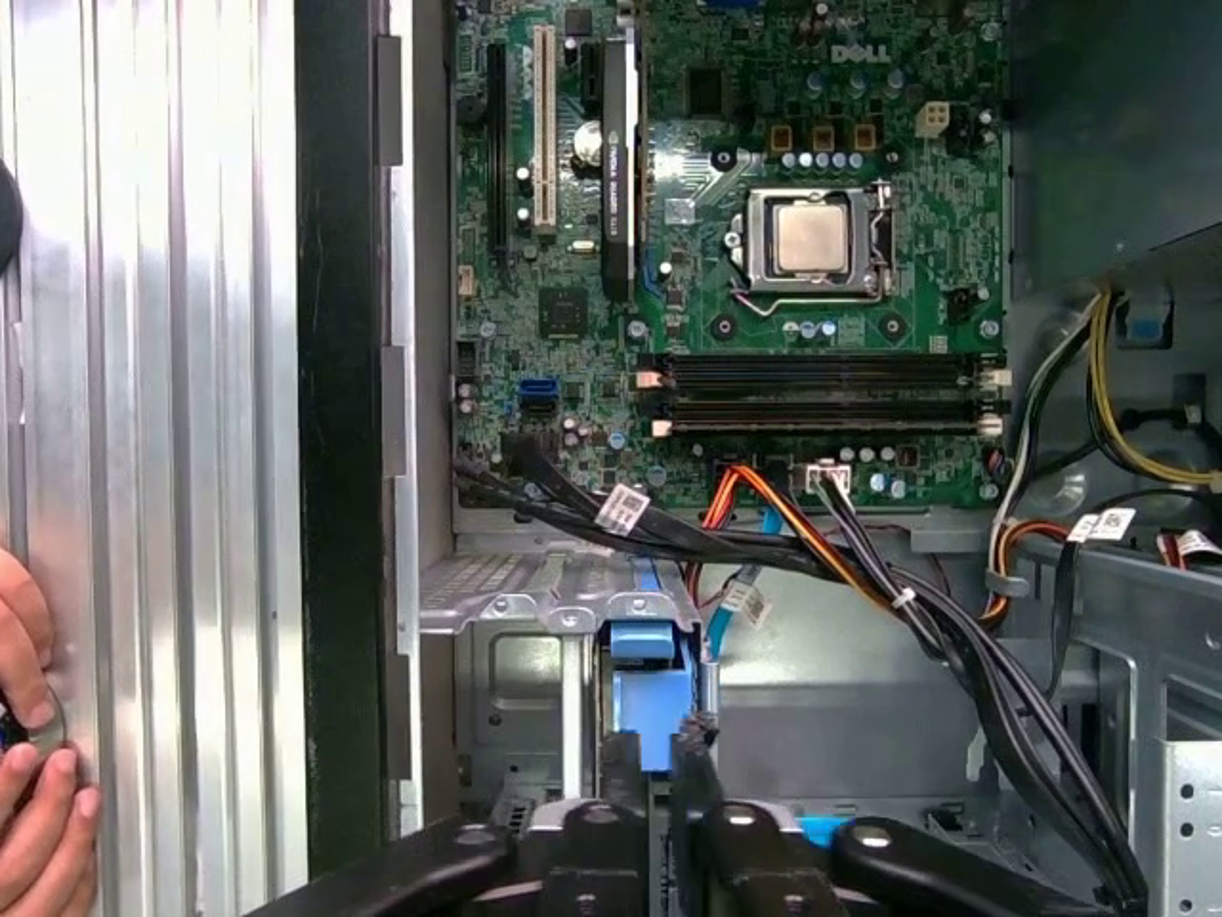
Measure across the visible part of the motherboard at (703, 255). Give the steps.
True size ≈ 24.5 cm
Edge pixels: (457, 255), (1005, 255)
Apparent size = 1005 − 457 = 548 px
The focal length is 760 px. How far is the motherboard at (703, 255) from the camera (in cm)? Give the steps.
Distance from the camera = focal length × true size / apparent size = 760 × 24.5 / 548 = 34.0 cm
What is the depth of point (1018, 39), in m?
0.333
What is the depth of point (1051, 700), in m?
0.268
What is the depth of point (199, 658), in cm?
35.8
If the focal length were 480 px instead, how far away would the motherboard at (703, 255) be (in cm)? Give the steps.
Distance from the camera = focal length × true size / apparent size = 480 × 24.5 / 548 = 21.5 cm
